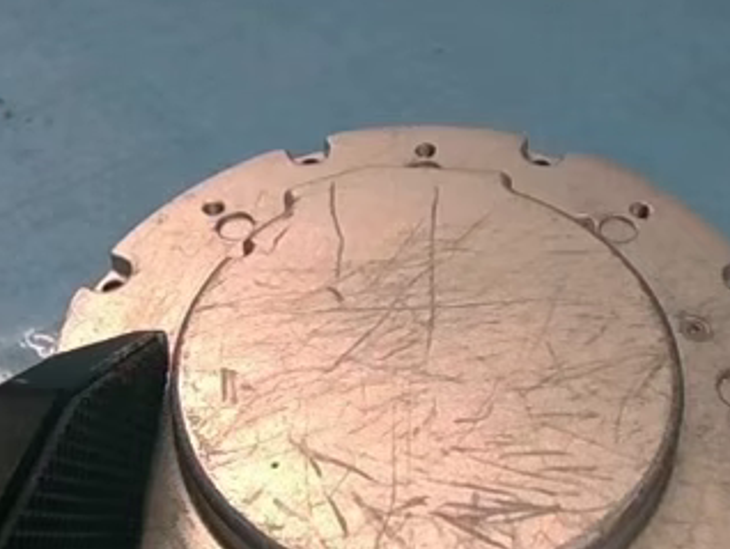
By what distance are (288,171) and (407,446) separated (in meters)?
0.051

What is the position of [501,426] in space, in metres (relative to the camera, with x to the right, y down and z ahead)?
(0.014, 0.015, 0.089)

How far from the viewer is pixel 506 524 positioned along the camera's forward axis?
0.267 ft

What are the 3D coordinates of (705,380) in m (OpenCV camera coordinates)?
(0.037, 0.012, 0.098)

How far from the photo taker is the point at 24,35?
253 mm

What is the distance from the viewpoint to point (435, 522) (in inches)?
3.22

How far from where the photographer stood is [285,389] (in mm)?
94

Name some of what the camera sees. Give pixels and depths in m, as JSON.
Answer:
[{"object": "lid", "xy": [430, 398], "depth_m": 0.092}]

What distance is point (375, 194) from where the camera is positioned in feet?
0.377

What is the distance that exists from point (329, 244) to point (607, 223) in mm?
36

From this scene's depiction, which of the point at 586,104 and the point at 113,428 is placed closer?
the point at 113,428

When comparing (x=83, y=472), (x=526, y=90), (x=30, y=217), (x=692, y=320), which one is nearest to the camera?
(x=83, y=472)

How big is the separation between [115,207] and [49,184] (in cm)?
1.9

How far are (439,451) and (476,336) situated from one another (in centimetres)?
1.5

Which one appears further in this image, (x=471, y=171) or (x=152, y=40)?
(x=152, y=40)

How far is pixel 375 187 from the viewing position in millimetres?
116

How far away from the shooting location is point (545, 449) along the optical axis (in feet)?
0.285

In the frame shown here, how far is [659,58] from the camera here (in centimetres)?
23.6
